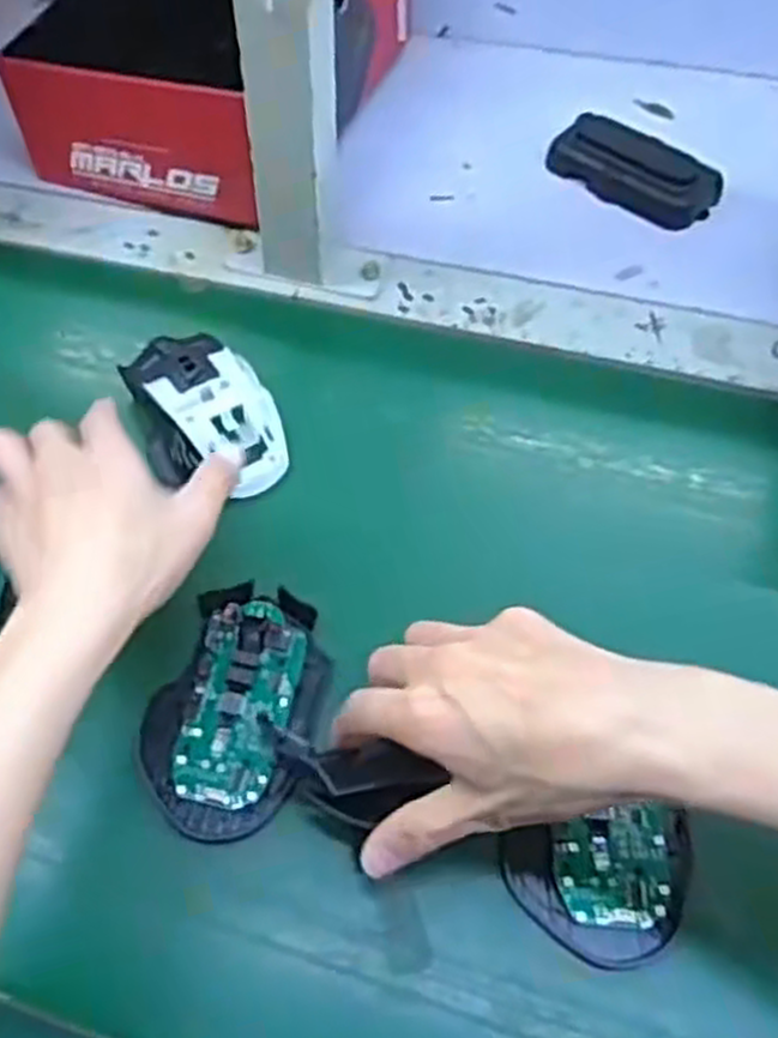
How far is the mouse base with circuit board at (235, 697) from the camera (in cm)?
42.6
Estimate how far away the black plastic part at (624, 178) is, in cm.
59.1
